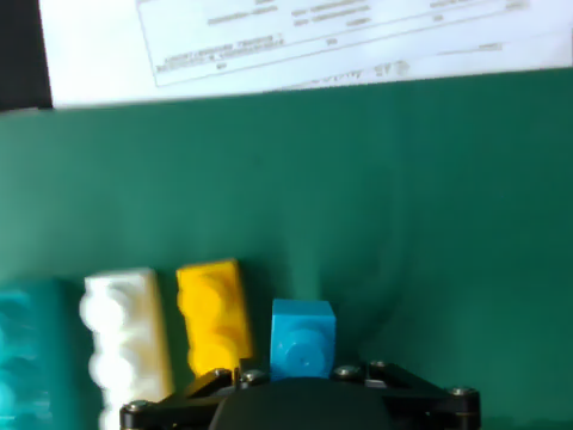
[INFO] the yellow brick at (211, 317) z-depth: 295 mm
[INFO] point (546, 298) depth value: 324 mm
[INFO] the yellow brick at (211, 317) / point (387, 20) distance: 195 mm
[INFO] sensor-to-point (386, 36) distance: 312 mm
